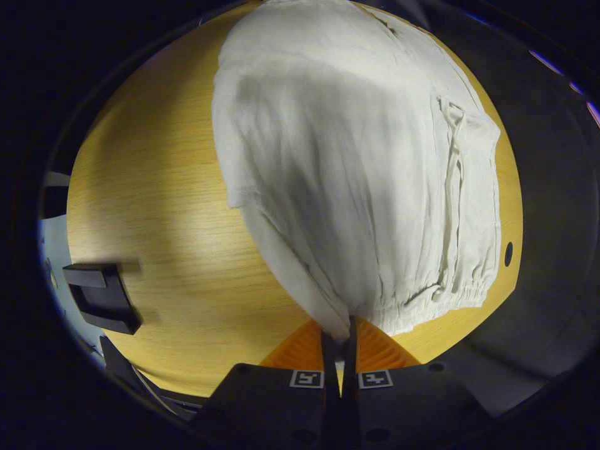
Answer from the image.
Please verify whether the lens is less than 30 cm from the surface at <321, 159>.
Yes
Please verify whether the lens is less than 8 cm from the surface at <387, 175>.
No
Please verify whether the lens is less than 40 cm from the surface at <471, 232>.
Yes
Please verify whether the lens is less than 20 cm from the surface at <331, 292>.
Yes
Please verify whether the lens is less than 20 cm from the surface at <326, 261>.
Yes
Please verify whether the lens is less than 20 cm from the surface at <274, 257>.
Yes
